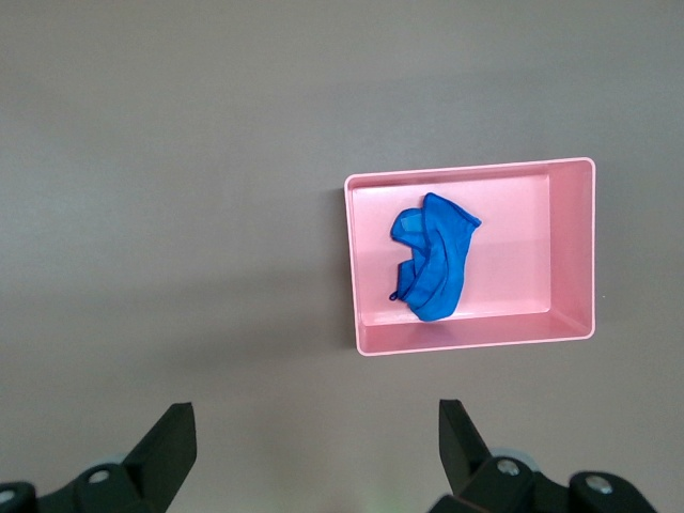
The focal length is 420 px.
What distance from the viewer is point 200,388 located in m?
0.672

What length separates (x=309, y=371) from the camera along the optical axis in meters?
0.667

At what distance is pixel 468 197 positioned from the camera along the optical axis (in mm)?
626

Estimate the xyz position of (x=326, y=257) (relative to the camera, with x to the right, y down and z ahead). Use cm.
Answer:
(-2.8, -0.2, 64.0)

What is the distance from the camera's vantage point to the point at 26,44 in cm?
59.9

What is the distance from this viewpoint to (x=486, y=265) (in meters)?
0.641

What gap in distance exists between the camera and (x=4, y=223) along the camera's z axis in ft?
2.087

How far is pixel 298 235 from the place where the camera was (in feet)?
2.085

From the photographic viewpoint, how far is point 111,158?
2.037 feet

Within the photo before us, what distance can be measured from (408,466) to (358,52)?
25.96 inches

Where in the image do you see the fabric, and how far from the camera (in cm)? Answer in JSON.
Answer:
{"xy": [432, 267], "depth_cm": 61.1}

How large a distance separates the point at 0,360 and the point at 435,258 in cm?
71.6

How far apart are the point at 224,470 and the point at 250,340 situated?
0.236 meters

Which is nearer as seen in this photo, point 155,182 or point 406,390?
point 155,182

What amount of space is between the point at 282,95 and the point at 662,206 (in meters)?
0.597

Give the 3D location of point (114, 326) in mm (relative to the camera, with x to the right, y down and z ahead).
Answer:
(-368, 110, 658)

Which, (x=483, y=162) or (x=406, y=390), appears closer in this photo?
(x=483, y=162)

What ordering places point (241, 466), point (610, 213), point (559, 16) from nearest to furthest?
1. point (559, 16)
2. point (610, 213)
3. point (241, 466)
